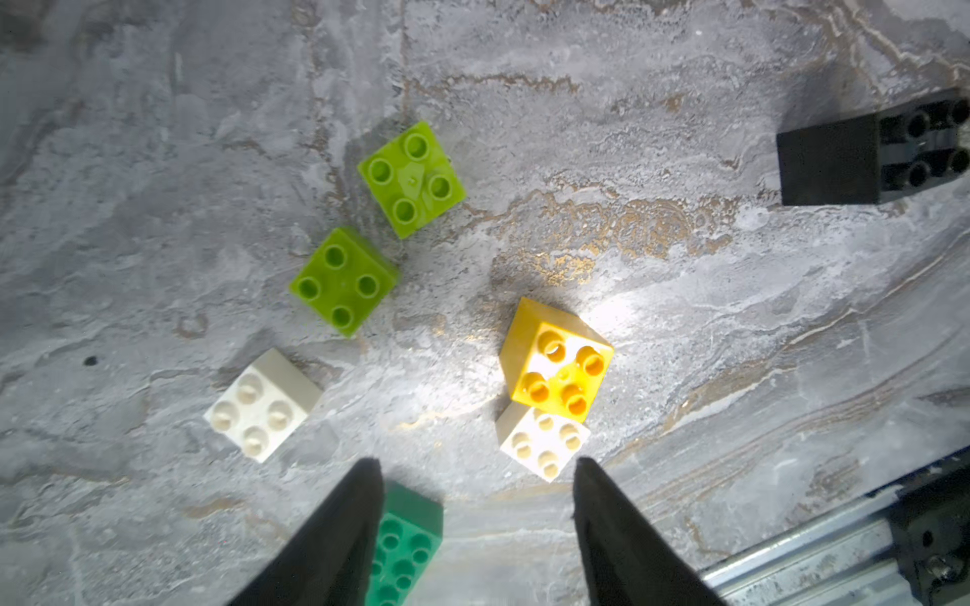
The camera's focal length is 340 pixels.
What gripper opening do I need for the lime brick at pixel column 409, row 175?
1.2 inches
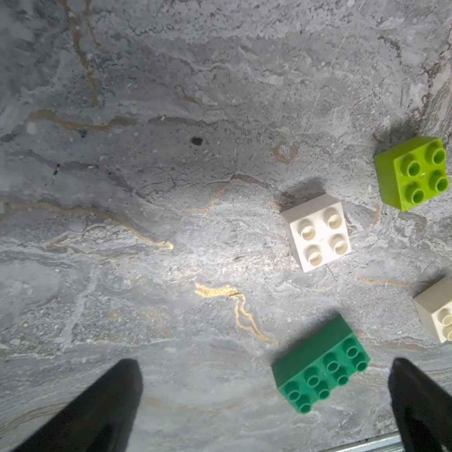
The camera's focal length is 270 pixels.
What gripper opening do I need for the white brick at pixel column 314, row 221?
1.3 inches
